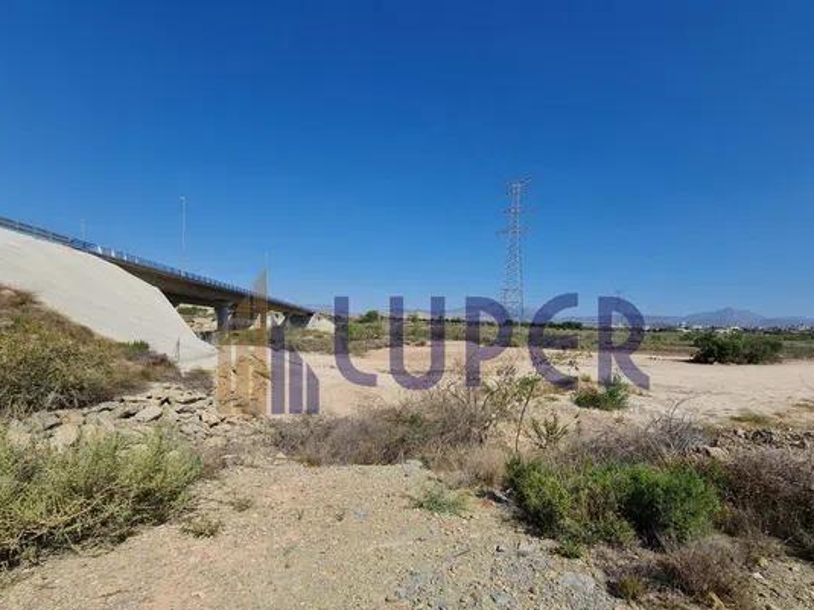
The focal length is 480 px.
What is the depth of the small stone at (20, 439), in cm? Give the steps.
Endpoints: (5, 435), (31, 441)
True size ≈ 34.2 cm
Apparent size = √((31 - 5)² + (441 - 435)²) = 27 px
Distance from the camera = focal length · true size / apparent size = 480 · 34.2 / 27 = 608.0 cm
